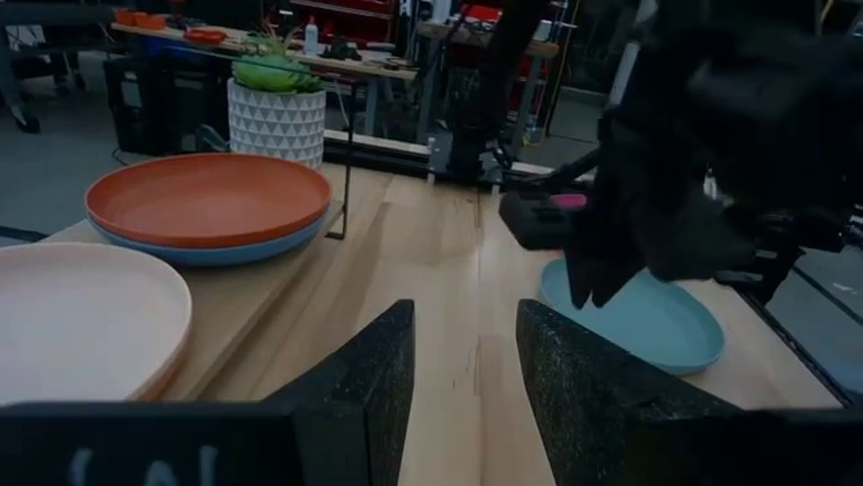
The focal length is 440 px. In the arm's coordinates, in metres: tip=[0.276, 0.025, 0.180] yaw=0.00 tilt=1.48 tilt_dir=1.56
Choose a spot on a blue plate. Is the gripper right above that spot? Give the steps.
Blue plate: pixel (204, 253)
Spot straight below the gripper: below the picture
Error right in the picture ≈ -0.175 m
Error up in the picture ≈ 0.209 m
Picture right, in the arm's axes = (cos(yaw), sin(yaw)) = (cos(0.00), sin(0.00)) = (1.000, 0.000)
Picture up, in the arm's axes = (-sin(yaw), cos(yaw)) = (0.000, 1.000)
Move = error right × picture right + error up × picture up = -0.175 × (1.000, 0.000) + 0.209 × (0.000, 1.000) = (-0.175, 0.209) m
Target = tip + move = (0.276, 0.025) + (-0.175, 0.209) = (0.101, 0.234) m
Distance to move = √((-0.175)² + 0.209²) = 0.273 m
Lined up (within 0.02 m)? 0.273 ≥ 0.02, so no
